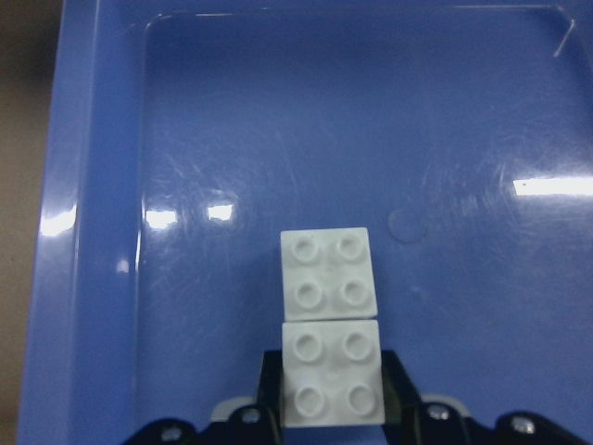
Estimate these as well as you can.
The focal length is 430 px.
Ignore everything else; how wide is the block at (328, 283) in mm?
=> approximately 32 millimeters
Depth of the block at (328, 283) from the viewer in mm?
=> approximately 154 millimeters
